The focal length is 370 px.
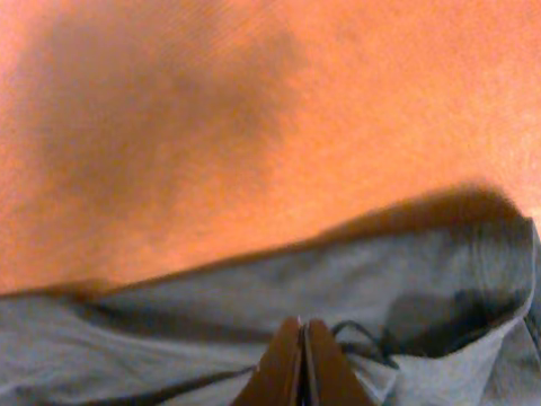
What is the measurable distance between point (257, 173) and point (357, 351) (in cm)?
12.3

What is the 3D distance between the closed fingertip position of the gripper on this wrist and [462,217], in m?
0.13

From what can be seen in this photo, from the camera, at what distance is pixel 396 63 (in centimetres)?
18.4

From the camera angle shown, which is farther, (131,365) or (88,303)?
(88,303)

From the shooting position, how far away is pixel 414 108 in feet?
0.60

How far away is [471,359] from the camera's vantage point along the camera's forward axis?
0.593ft

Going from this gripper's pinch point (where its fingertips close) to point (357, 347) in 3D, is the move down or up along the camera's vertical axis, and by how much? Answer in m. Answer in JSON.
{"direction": "down", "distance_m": 0.051}

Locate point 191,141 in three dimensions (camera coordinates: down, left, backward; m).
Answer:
(-0.041, 0.053, -0.251)

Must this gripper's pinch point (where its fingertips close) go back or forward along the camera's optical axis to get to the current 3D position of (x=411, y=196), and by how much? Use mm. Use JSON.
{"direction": "forward", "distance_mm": 96}

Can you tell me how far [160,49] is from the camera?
0.25m

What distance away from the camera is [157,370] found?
0.944 ft

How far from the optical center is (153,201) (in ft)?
0.90

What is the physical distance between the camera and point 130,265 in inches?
11.72

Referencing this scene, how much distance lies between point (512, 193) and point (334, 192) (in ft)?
0.30

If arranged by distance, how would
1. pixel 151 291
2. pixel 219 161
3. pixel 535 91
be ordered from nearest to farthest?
pixel 535 91 → pixel 219 161 → pixel 151 291

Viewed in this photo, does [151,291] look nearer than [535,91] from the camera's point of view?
No

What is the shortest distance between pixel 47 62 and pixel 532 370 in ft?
1.27

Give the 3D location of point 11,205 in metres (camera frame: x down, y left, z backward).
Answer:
(0.002, 0.239, -0.358)

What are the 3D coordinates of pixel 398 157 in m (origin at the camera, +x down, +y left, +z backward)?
(-0.024, -0.069, -0.190)

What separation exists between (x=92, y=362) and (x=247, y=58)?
271mm

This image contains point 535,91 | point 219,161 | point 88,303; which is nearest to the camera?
point 535,91

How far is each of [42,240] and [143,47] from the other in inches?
7.99

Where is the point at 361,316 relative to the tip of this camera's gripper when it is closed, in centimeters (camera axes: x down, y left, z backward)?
(3.2, -4.6, -11.7)

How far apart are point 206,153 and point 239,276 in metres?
0.09

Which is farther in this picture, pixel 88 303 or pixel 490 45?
pixel 88 303

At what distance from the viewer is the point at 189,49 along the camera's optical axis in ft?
0.79

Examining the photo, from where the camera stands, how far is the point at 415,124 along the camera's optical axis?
18.4cm
